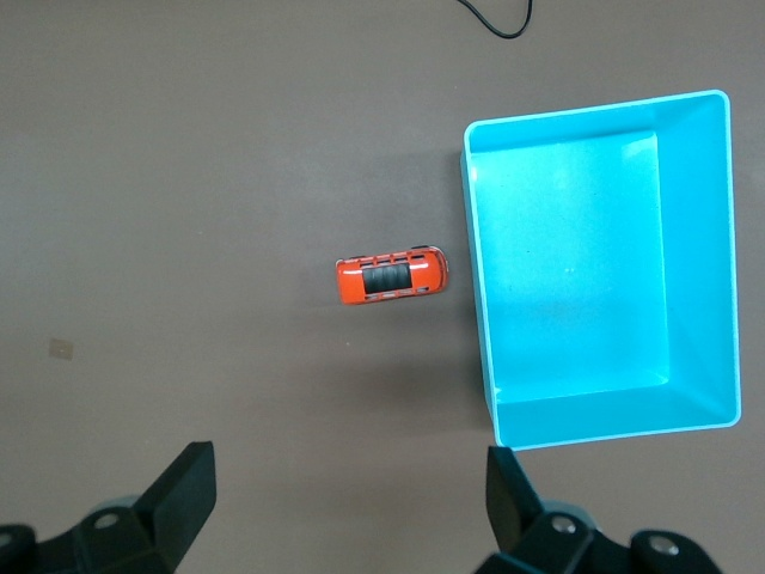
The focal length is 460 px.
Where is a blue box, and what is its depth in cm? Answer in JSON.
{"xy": [599, 206], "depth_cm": 52.4}
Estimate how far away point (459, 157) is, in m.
0.522
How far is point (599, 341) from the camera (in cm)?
54.3
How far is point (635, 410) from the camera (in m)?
0.498
